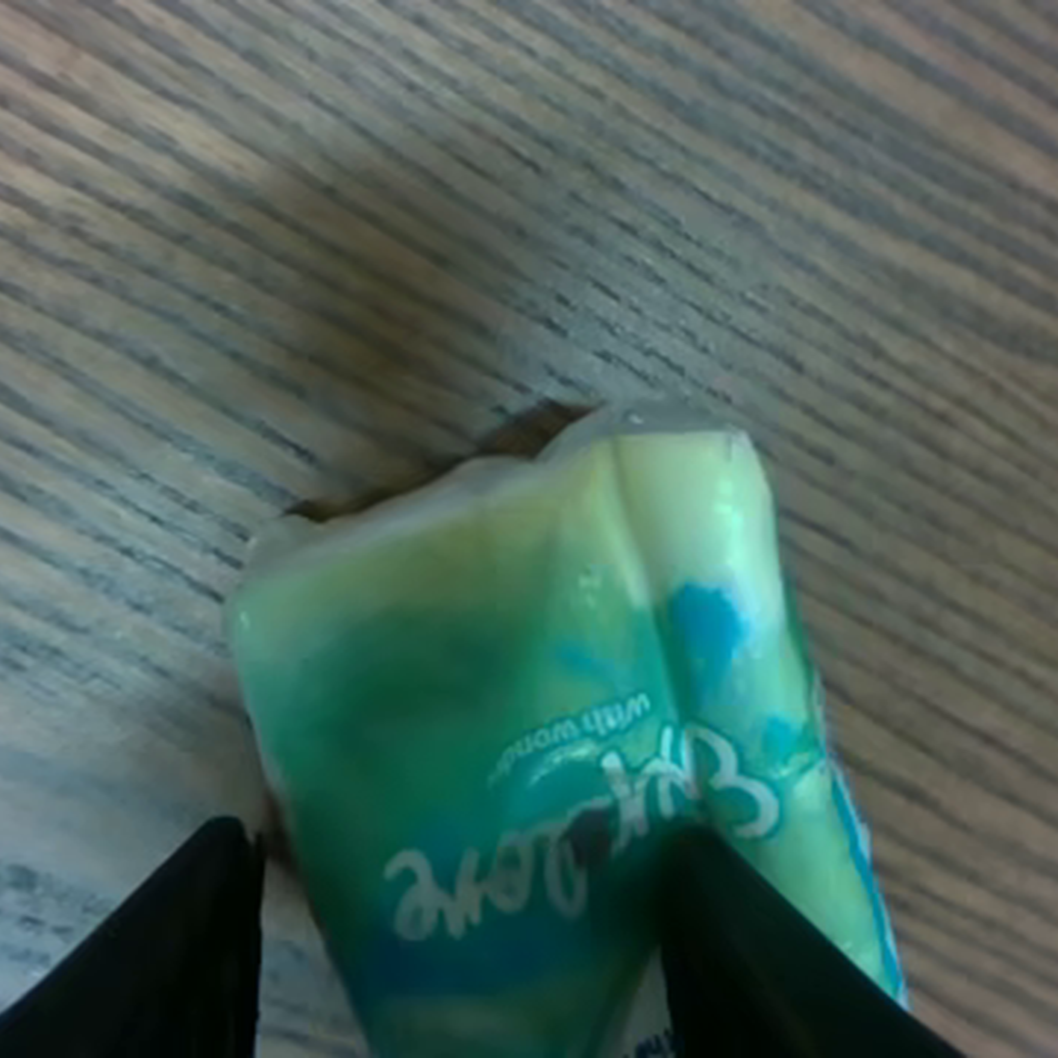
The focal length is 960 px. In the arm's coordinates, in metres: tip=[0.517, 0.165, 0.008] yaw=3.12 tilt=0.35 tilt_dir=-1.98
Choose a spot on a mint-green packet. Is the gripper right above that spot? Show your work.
Mint-green packet: at (527, 665)
Where the gripper would land: (486, 874)
Offset right in the picture ~ 0.001 m
Offset up in the picture ~ 0.024 m
Picture right, in the arm's axes = (cos(yaw), sin(yaw)) = (cos(3.12), sin(3.12)) = (-1.000, 0.022)
Picture up, in the arm's axes = (-sin(yaw), cos(yaw)) = (-0.022, -1.000)
Move = offset right * picture right + offset up * picture up = 0.001 * (-1.000, 0.022) + 0.024 * (-0.022, -1.000) = (-0.002, -0.024) m
New position = tip + move = (0.517, 0.165) + (-0.002, -0.024) = (0.515, 0.141) m
Length of the move = sqrt((-0.002)**2 + (-0.024)**2) = 0.024 m
Lined up (within 0.02 m)? 0.024 >= 0.02, so no
